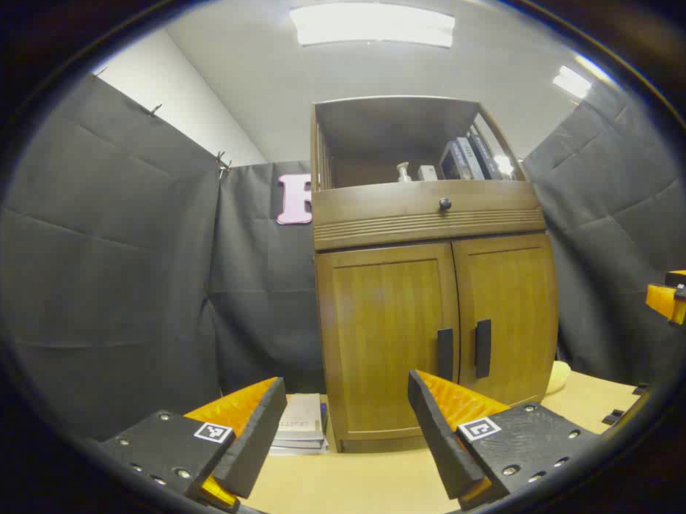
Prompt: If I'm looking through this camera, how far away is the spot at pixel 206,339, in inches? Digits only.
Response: 34.4

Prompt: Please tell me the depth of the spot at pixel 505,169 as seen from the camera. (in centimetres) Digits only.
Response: 57.2

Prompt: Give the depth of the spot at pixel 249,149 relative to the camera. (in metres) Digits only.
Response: 2.170

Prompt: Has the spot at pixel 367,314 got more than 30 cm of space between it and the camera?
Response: yes

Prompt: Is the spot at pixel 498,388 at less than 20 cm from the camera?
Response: no

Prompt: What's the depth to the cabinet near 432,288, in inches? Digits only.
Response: 17.8

